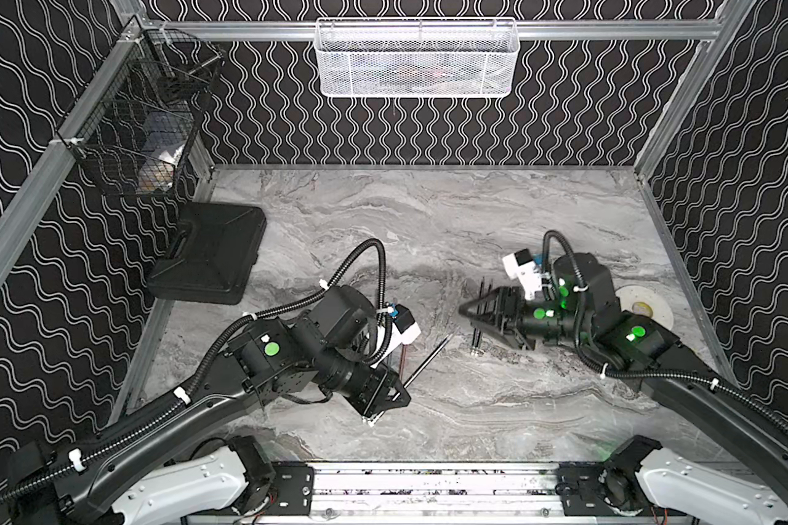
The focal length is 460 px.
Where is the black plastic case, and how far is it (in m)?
(217, 244), 1.005 m
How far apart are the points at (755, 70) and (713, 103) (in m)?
0.12
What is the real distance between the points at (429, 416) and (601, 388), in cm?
33.3
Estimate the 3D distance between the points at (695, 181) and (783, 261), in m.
0.30
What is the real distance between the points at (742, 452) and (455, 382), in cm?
48.0
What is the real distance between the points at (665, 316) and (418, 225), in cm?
56.3
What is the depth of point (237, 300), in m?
0.96
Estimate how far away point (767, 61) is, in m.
0.85
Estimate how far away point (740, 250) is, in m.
0.91
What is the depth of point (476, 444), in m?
0.81
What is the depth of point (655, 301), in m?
0.97
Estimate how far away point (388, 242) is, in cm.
108.0
